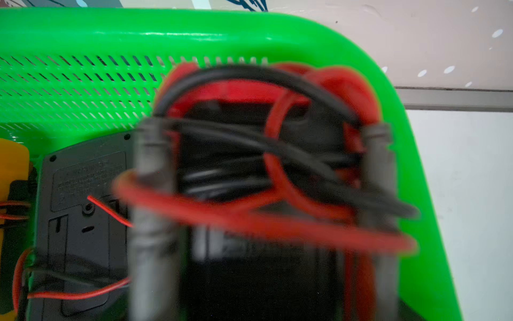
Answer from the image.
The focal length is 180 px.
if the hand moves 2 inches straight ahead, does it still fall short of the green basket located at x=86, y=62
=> yes
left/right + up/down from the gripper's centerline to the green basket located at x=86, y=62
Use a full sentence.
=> The end effector points straight at the green basket located at x=86, y=62 after shifting 4.3 inches to the left and 3.5 inches up.
